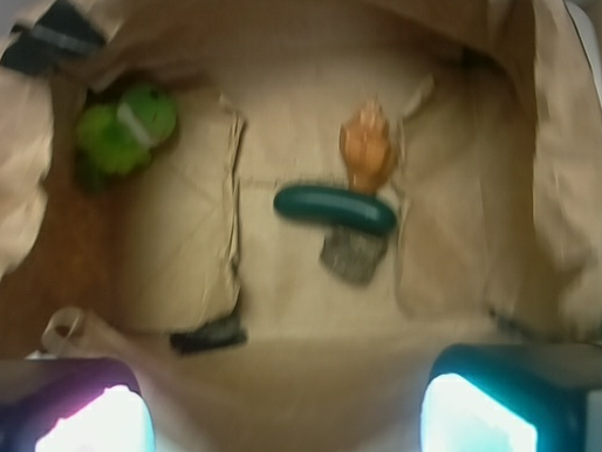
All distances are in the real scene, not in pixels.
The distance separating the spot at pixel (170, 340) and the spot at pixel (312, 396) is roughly 10.5 cm.
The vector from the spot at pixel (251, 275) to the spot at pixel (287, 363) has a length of 5.9 cm.
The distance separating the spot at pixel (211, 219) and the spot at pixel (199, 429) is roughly 13.2 cm.
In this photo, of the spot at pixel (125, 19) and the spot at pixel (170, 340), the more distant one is the spot at pixel (170, 340).
